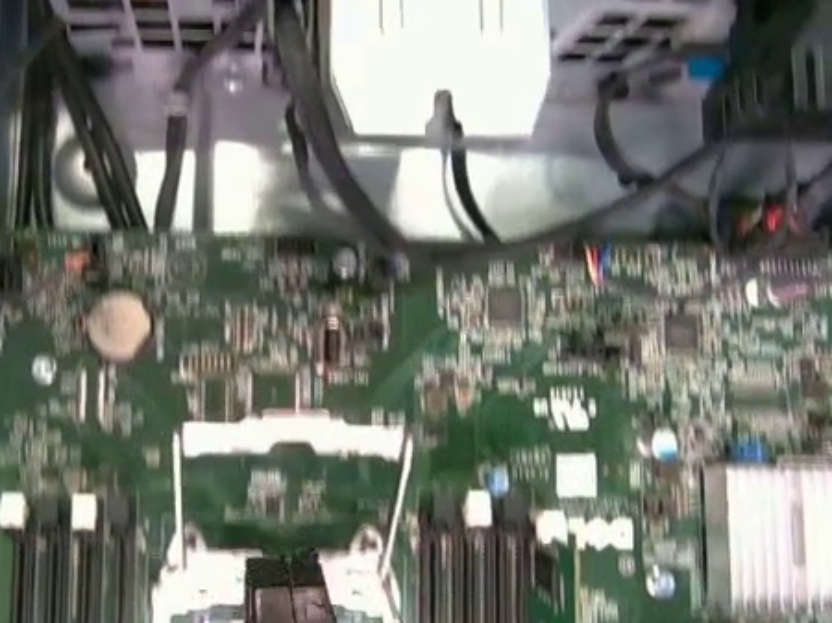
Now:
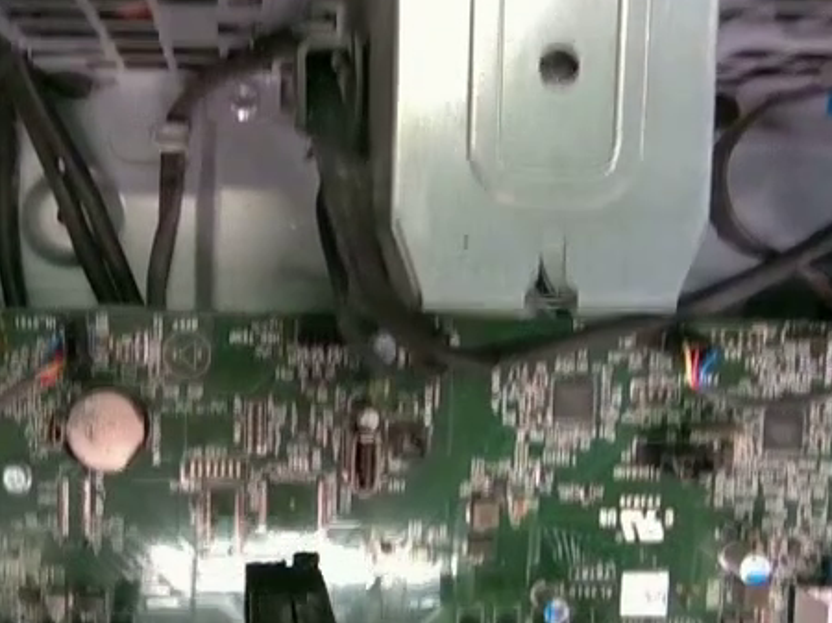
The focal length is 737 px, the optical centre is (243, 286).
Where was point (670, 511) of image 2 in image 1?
[592, 401]
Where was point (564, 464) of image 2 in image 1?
[501, 362]
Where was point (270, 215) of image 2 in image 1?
[256, 166]
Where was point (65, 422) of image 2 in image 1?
[86, 317]
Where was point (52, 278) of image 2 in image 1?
[77, 216]
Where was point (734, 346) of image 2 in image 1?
[634, 263]
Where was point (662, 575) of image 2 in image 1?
[590, 458]
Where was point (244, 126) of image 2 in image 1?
[234, 98]
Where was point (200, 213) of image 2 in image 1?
[198, 168]
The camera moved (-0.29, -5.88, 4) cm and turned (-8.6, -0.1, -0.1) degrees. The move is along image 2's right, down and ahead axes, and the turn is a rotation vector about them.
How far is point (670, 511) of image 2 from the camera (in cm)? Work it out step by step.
Match in image 1: (592, 401)
Lens distortion: small
With the camera's turn undone = (592, 401) rotated by (8.6, 0.1, 0.1) degrees = (589, 290)
Disparity in y = 290 - 511 = -221 px
Pixels from centre = 290 - 286 = 4 px
Depth = (focal length × move down - pixels from centre × move ahead) / disparity = (737 × (-5.88) - 4 × 4) / (-221) = (-4333.56 - 16) / (-221) = -4349.56 / (-221) = 19.7 cm
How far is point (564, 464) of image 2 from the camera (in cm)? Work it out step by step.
Match in image 1: (501, 362)
Lens distortion: small
With the camera's turn undone = (501, 362) rotated by (8.6, 0.1, 0.1) degrees = (501, 252)
Disparity in y = 252 - 464 = -212 px
Pixels from centre = 252 - 286 = -34 px
Depth = (focal length × move down - pixels from centre × move ahead) / disparity = (737 × (-5.88) - (-34) × 4) / (-212) = (-4333.56 - (-136)) / (-212) = -4197.56 / (-212) = 19.8 cm
